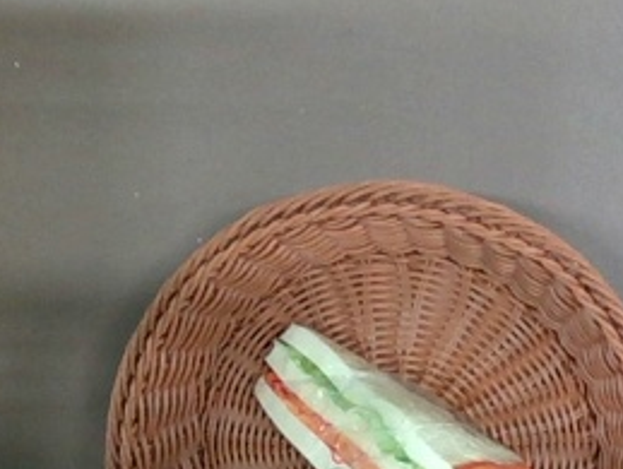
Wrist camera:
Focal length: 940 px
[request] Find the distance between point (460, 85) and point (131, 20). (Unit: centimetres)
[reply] The actual distance between point (460, 85) and point (131, 20) is close to 18.1 cm.
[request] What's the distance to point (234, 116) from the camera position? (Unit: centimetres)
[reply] The z-distance from the camera to point (234, 116) is 52.9 cm.
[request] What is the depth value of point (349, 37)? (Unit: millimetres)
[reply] Point (349, 37) lies at roughly 515 mm from the camera.
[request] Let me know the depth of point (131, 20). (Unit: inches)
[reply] In camera coordinates, point (131, 20) has a depth of 21.2 in.
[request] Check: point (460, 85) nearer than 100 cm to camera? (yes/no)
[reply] yes
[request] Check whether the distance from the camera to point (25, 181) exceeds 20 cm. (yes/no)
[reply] yes
